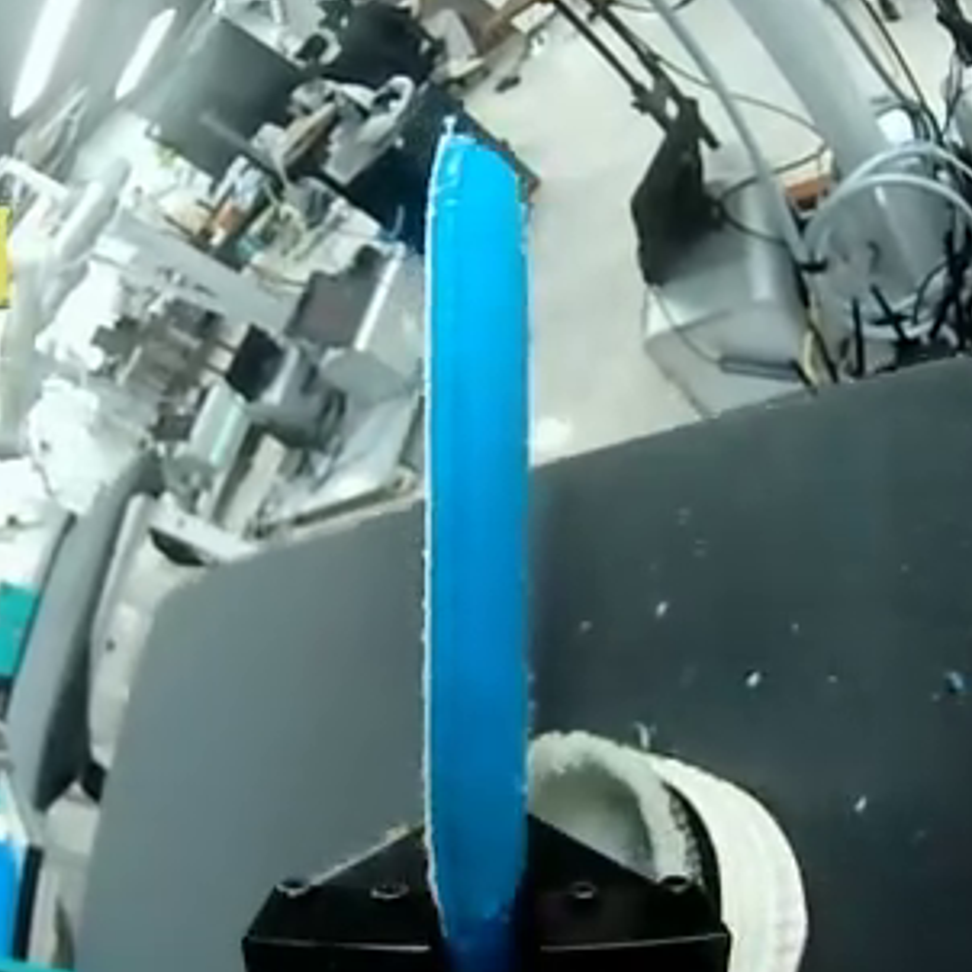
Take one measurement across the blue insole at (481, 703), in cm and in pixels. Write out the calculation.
Actual size ≈ 1.2 cm
Endpoints: (426, 703), (526, 703)
Size in the image = 526 − 426 = 100 px
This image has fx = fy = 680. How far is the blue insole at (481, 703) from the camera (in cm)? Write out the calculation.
Depth = focal length × actual size ÷ size in the image = 680 × 1.2 ÷ 100 = 8.2 cm
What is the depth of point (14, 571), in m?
4.223
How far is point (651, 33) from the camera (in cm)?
196.1
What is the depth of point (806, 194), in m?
0.910
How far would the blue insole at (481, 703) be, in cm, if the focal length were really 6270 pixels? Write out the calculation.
Depth = focal length × actual size ÷ size in the image = 6270 × 1.2 ÷ 100 = 75.2 cm
